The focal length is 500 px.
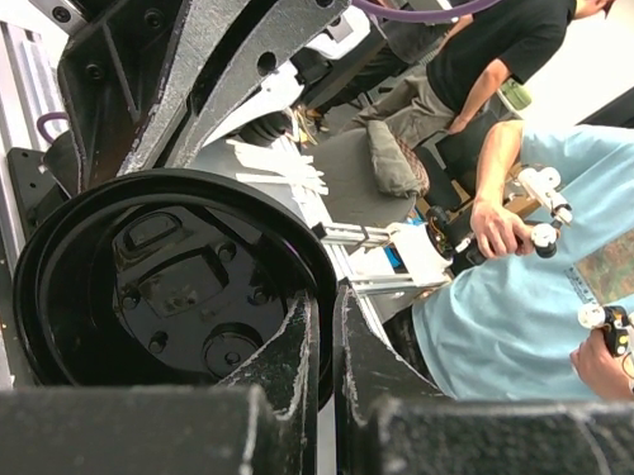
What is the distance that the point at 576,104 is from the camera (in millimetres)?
4029

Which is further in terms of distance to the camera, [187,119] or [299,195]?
[299,195]

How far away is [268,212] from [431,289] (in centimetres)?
94.5

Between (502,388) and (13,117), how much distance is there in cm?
82.3

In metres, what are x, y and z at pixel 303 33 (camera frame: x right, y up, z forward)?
(-0.005, 0.075, 0.181)

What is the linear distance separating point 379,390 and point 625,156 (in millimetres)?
926

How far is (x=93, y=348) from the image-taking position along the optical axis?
0.527 ft

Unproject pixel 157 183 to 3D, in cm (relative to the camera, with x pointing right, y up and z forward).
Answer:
(-4.4, 1.5, 14.0)

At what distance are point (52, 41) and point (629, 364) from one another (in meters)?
0.896

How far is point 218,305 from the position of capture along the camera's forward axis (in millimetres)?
158

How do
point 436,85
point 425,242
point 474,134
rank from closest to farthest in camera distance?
point 425,242 → point 436,85 → point 474,134

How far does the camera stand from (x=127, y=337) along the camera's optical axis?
0.537ft

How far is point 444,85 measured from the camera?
7.058 ft

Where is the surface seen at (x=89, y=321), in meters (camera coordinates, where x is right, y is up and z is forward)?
(-0.073, -0.027, 0.161)

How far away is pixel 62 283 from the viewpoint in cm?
15.1

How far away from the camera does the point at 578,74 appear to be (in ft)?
13.172

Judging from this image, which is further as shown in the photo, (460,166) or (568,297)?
(460,166)

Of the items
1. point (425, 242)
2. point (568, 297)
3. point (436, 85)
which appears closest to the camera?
point (568, 297)

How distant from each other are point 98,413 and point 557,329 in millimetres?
891

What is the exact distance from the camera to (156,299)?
160 mm

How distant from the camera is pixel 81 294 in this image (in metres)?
0.157

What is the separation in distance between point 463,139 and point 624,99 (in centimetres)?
135.6
